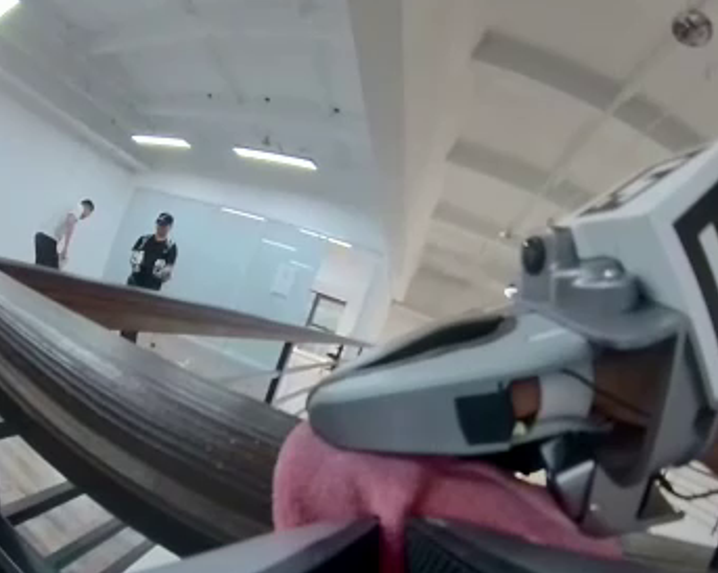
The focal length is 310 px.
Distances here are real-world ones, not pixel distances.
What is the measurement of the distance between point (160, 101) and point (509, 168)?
5.161 metres

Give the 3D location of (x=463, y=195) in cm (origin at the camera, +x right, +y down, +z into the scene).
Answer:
(146.5, -133.9, 446.9)

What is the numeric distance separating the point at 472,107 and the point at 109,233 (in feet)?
19.880

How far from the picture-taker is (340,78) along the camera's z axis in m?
3.407

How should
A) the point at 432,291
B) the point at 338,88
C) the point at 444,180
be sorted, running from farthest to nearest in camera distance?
the point at 432,291 → the point at 444,180 → the point at 338,88

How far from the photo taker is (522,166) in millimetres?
3548

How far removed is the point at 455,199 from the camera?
4.691 meters

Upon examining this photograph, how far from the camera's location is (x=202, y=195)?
5.352 m

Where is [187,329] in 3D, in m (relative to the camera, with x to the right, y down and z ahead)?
(-0.397, 0.086, 0.690)

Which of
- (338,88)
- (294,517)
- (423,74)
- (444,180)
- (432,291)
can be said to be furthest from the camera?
(432,291)

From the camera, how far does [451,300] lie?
7.071 meters

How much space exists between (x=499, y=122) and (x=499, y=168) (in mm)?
662

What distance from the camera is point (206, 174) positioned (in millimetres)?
5510

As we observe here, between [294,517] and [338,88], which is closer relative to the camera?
[294,517]

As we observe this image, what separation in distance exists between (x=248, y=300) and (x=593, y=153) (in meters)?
4.723

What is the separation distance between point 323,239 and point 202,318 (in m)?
4.328

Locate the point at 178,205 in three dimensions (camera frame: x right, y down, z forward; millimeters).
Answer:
(-3096, -1489, 5285)

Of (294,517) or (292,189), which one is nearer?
(294,517)

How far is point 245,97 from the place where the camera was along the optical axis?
13.592 ft

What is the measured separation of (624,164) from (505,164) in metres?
1.360

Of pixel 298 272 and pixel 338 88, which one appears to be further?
pixel 298 272

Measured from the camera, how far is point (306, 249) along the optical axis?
16.215 ft

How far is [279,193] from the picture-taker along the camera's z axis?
17.498ft
